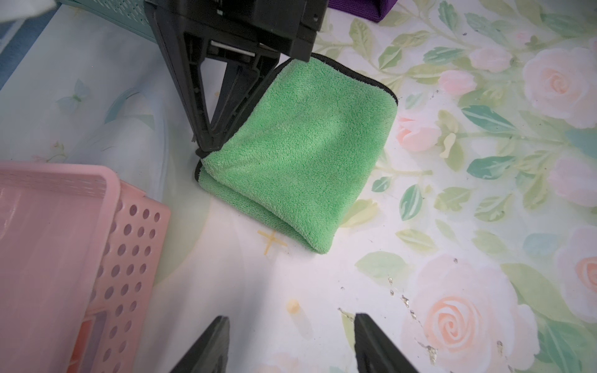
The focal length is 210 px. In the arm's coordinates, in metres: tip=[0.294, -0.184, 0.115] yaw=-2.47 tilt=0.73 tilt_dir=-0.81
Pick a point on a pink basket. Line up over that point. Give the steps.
Pink basket: pixel (84, 228)
Going straight down, the gripper lands at: (303, 281)
Gap right in the image ~ -0.232 m
Gap up in the image ~ 0.048 m
Image right, in the arm's axes = (cos(yaw), sin(yaw)) = (cos(-2.47), sin(-2.47)) = (-0.783, -0.622)
Image up, in the arm's axes = (-sin(yaw), cos(yaw)) = (0.622, -0.783)
Move = gap right * image right + gap up * image up = -0.232 * (-0.783, -0.622) + 0.048 * (0.622, -0.783) = (0.212, 0.107) m
Target = tip + move = (0.294, -0.184) + (0.212, 0.107) = (0.506, -0.077) m
Distance to move = sqrt(0.212**2 + 0.107**2) = 0.237 m
Lined up already (within 0.02 m)? 0.237 >= 0.02, so no
